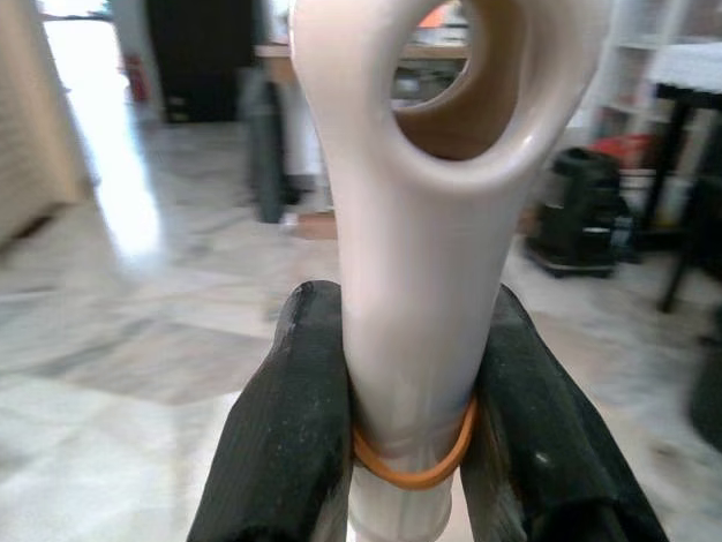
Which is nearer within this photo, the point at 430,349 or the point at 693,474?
the point at 430,349

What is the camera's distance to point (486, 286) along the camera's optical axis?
58 mm

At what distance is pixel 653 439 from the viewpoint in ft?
3.264

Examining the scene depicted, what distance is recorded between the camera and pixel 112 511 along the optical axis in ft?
2.885

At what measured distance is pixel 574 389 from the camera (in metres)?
0.066

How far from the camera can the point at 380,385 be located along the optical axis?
0.211ft

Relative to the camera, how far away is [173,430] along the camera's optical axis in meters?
1.019

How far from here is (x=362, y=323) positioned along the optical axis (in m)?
0.061

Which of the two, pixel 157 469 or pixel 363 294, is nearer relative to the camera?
pixel 363 294

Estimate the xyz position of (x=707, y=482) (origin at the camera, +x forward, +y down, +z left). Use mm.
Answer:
(917, 418, -683)

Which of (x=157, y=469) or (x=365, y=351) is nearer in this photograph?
(x=365, y=351)

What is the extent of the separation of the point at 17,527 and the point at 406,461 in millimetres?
1100

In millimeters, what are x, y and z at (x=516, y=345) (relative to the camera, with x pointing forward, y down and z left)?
(71, 11, -23)

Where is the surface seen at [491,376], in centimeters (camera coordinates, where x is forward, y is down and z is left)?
(6.8, 1.5, -1.9)

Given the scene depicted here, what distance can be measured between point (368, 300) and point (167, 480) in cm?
103.6

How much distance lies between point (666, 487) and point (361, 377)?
111.0 centimetres

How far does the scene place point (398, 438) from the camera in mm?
69

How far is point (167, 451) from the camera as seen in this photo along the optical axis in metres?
0.979

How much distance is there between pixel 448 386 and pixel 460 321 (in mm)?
11

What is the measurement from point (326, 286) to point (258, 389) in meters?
0.026
